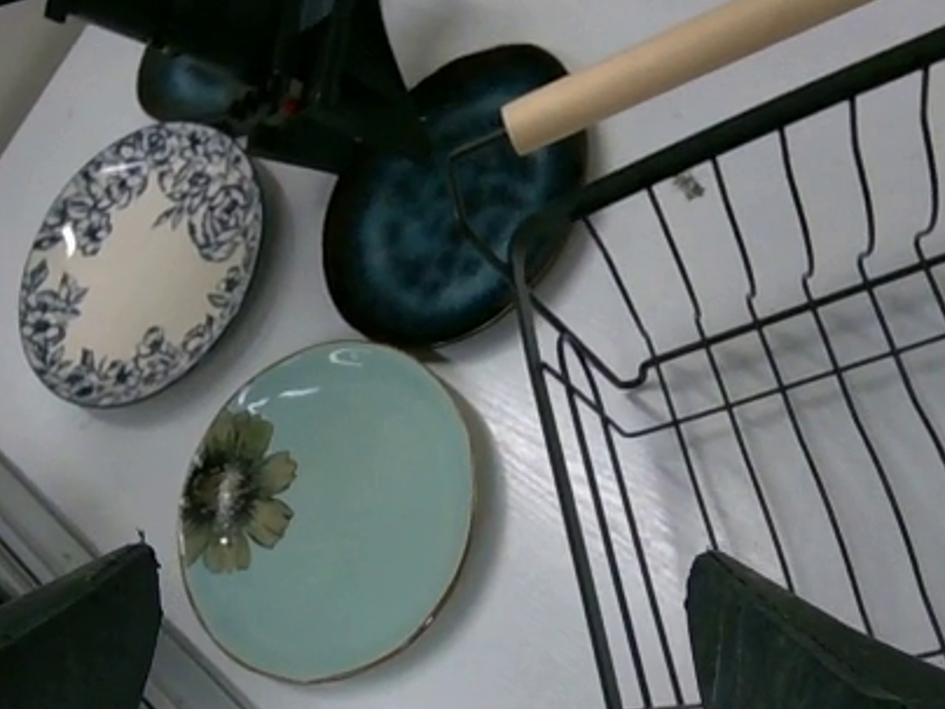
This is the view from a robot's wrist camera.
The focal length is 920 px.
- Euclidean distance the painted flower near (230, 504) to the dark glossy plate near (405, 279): 17 centimetres
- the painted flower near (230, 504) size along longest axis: 10 centimetres
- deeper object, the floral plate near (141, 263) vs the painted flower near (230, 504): the floral plate
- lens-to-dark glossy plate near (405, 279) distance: 56 centimetres
